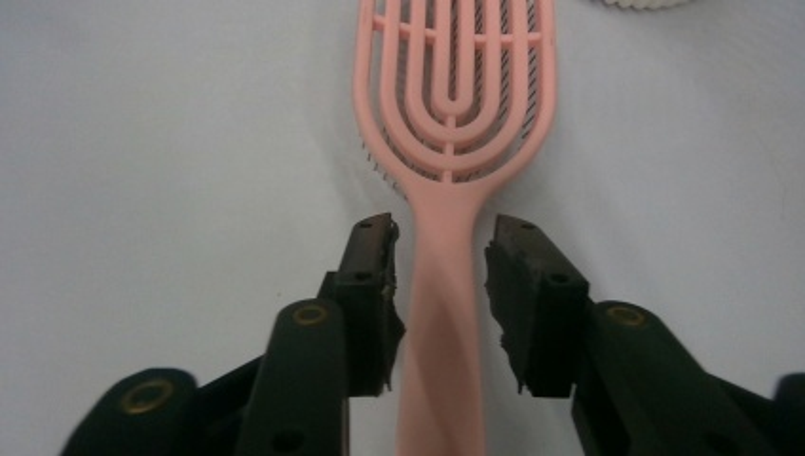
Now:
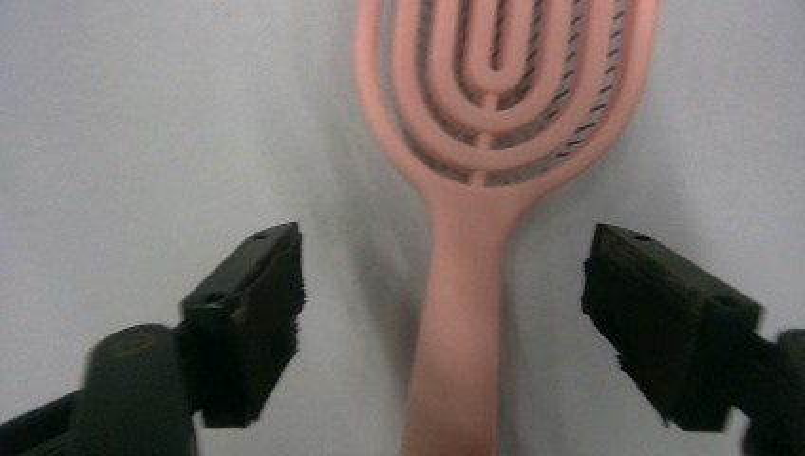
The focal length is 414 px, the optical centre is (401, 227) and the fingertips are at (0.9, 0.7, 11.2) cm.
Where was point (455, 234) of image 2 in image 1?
[434, 219]
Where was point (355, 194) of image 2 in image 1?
[354, 208]
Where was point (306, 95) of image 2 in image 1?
[315, 136]
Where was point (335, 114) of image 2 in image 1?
[337, 150]
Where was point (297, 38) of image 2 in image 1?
[307, 97]
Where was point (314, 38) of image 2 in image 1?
[320, 97]
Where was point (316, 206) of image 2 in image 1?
[325, 217]
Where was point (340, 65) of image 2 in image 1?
[340, 115]
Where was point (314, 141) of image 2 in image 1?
[323, 169]
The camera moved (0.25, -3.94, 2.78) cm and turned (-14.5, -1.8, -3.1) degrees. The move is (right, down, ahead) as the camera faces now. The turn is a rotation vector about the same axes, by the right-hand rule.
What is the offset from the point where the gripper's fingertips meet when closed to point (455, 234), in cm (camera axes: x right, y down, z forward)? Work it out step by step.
In image 1: (434, 219)
Lens distortion: small
Without the rotation = (434, 219) rotated by (14.5, 1.8, 3.1) degrees = (452, 113)
Disparity in y = 113 - 234 = -121 px
Pixels from centre = 113 - 227 = -114 px
Depth = (focal length × move down - pixels from centre × move ahead) / disparity = (414 × (-3.94) - (-114) × 2.78) / (-121) = (-1631.16 - (-316.92)) / (-121) = -1314.24 / (-121) = 10.9 cm
Right of the camera = (x - centre x) × depth / focal length = (455 - 401) × 10.9 / 414 = 1.4 cm
Down from the camera = (y - centre y) × depth / focal length = (234 - 227) × 10.9 / 414 = 0.2 cm
Offset = (right, down, depth) - fingertips = (1.4, 0.2, 10.9) - (0.9, 0.7, 11.2) = (0.5, -0.5, -0.3) cm
Between the fingers? yes
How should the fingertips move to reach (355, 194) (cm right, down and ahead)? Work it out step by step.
In image 1: (354, 208)
Lens distortion: small
Without the rotation = (354, 208) rotated by (14.5, 1.8, 3.1) degrees = (369, 97)
Disparity in y = 97 - 194 = -97 px
Pixels from centre = 97 - 227 = -130 px
Depth = (focal length × move down - pixels from centre × move ahead) / disparity = (414 × (-3.94) - (-130) × 2.78) / (-97) = (-1631.16 - (-361.4)) / (-97) = -1269.76 / (-97) = 13.1 cm
Right of the camera = (x - centre x) × depth / focal length = (355 - 401) × 13.1 / 414 = -1.5 cm
Down from the camera = (y - centre y) × depth / focal length = (194 - 227) × 13.1 / 414 = -1.0 cm
Offset = (right, down, depth) - fingertips = (-1.5, -1.0, 13.1) - (0.9, 0.7, 11.2) = (-2.4, -1.7, 1.9) cm
Between the fingers? no
